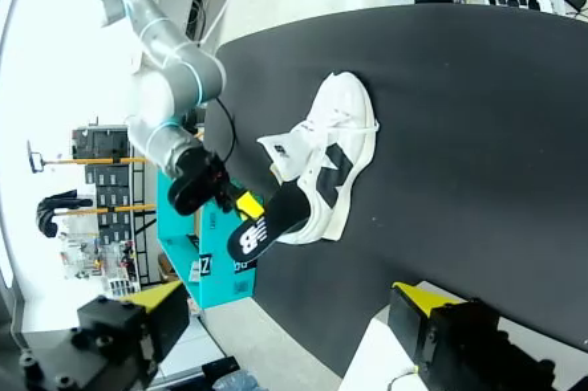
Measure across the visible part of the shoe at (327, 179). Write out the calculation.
Real span ≈ 22.8 cm
Edges: (313, 105), (339, 238)
Apparent span = √((339 − 313)² + (238 − 105)²) = 136 px
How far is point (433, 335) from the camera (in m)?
0.067
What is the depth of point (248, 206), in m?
0.430
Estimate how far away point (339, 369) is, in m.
0.494
